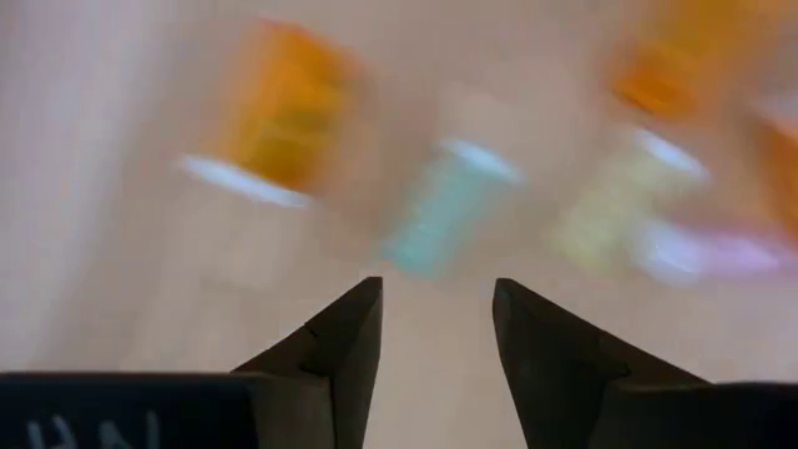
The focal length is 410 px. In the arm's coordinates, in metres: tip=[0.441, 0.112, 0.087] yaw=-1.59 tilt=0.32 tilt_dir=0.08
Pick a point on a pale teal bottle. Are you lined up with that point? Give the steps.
Pale teal bottle: at (439, 208)
Spot straight below the gripper: (430, 262)
Error right in the image ≈ 0.003 m
Error up in the image ≈ 0.026 m
Image right, in the arm's axes = (cos(yaw), sin(yaw)) = (cos(-1.59), sin(-1.59)) = (-0.019, -1.000)
Image up, in the arm's axes = (-sin(yaw), cos(yaw)) = (1.000, -0.019)
Move = error right × image right + error up × image up = 0.003 × (-0.019, -1.000) + 0.026 × (1.000, -0.019) = (0.026, -0.003) m
New position = tip + move = (0.441, 0.112) + (0.026, -0.003) = (0.467, 0.109) m
Distance to move = √(0.026² + (-0.003)²) = 0.026 m
Lined up (within 0.02 m)? 0.026 ≥ 0.02, so no
